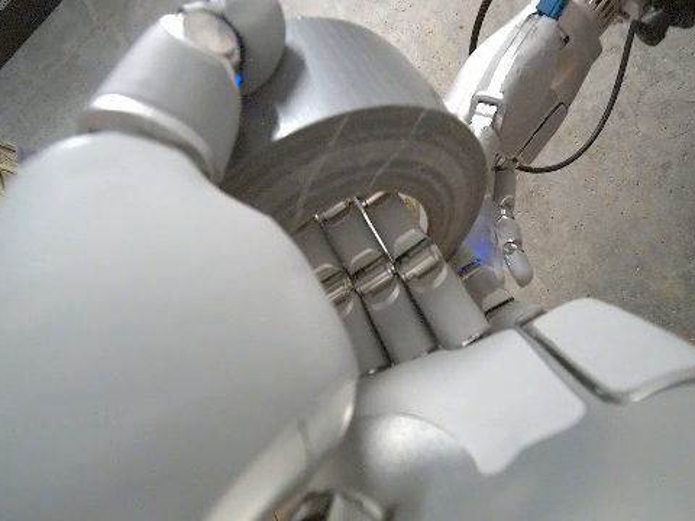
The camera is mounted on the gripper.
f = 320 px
Question: For the spot at (533, 203) and the spot at (26, 109), whose distance to the camera is larger?
Answer: Between the spot at (533, 203) and the spot at (26, 109), the more distant from the lens is the spot at (26, 109).

Question: Tell me the distance between the spot at (620, 222) and the spot at (265, 143).
Answer: The Euclidean distance from the spot at (620, 222) to the spot at (265, 143) measures 78.4 cm.

Question: which one is more distant the spot at (265, 143) or the spot at (621, 413)
Answer: Seen from the camera, of the spot at (265, 143) and the spot at (621, 413) the further one is the spot at (265, 143).

